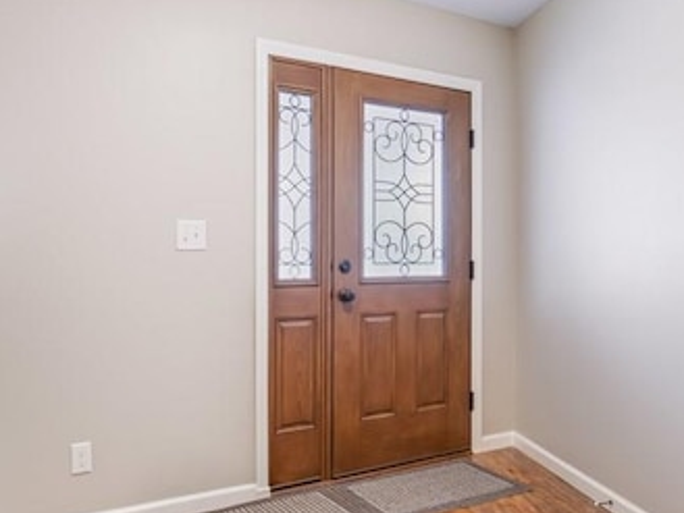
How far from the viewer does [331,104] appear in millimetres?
2751

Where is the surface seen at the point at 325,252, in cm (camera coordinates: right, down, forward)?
(-9, -2, 274)

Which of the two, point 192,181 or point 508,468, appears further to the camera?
point 508,468

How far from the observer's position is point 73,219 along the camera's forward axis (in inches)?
86.5

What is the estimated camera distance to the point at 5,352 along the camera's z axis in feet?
6.83

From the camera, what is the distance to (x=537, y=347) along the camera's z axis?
310cm

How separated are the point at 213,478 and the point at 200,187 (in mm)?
1319

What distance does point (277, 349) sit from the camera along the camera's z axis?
8.63ft

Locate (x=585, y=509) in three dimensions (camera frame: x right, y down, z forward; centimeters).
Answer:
(110, 115, 250)

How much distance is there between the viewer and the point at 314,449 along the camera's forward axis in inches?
107

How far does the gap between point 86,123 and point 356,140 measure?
50.0 inches

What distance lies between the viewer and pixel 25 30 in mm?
2121

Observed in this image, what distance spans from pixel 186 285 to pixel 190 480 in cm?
87

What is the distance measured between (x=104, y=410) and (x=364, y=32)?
2.19 m

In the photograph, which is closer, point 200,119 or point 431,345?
point 200,119

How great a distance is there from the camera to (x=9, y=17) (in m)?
2.09

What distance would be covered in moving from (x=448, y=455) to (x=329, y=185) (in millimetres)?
1656

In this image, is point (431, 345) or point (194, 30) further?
point (431, 345)

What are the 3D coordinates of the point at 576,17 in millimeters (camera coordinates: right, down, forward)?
(1152, -1178, 2749)

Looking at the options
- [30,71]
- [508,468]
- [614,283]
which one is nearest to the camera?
[30,71]

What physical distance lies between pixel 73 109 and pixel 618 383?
262 centimetres

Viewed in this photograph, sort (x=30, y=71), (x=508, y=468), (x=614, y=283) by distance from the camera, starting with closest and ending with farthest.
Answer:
(x=30, y=71), (x=614, y=283), (x=508, y=468)

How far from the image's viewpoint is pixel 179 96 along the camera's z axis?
2404 mm
